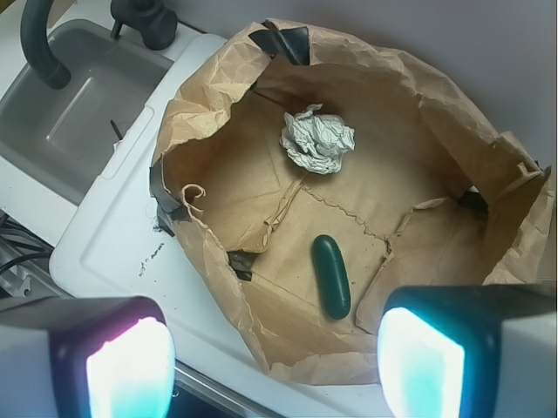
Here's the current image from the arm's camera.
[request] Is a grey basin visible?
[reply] yes
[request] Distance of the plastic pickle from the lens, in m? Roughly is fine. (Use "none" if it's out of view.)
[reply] roughly 0.25 m
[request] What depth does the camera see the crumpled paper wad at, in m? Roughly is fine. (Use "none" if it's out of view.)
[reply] roughly 0.25 m
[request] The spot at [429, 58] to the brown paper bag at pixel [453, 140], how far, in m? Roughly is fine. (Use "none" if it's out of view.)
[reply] roughly 0.07 m
